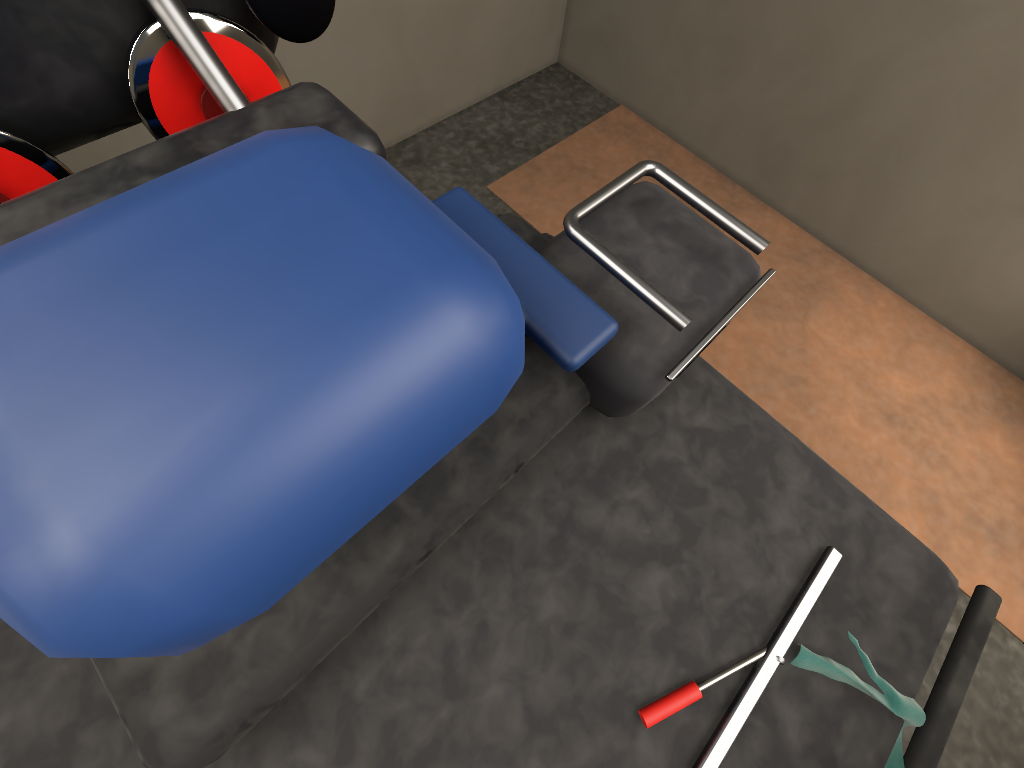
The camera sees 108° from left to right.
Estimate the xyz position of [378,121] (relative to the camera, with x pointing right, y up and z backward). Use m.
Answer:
(-0.672, 1.321, -1.866)

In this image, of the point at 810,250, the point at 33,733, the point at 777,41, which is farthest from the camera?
the point at 810,250

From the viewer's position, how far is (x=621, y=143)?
7.046 feet

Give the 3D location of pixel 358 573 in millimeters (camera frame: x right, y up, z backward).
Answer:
(-175, -216, -422)

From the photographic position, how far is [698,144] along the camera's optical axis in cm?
210.9

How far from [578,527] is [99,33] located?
2.608ft

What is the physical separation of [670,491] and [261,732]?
599 millimetres

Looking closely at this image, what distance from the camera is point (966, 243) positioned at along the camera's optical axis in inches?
62.27

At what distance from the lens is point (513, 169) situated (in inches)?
79.24

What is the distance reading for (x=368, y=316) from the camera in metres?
0.272

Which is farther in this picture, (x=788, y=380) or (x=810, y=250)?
(x=810, y=250)

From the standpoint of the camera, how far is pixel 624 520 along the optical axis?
547 mm

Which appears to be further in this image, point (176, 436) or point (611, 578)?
point (611, 578)

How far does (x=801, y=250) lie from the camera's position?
193.3cm

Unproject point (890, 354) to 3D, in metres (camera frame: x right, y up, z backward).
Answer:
(1.762, 0.137, -1.725)

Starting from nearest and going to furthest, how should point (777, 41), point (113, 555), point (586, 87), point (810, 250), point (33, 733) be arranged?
point (113, 555)
point (33, 733)
point (777, 41)
point (810, 250)
point (586, 87)

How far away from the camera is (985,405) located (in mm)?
1659

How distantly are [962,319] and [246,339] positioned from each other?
2.758 meters

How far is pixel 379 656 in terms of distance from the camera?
18.24 inches

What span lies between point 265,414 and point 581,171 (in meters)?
2.216

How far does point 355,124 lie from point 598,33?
2502mm

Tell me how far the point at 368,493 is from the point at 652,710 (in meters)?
0.452

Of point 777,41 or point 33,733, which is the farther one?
point 777,41
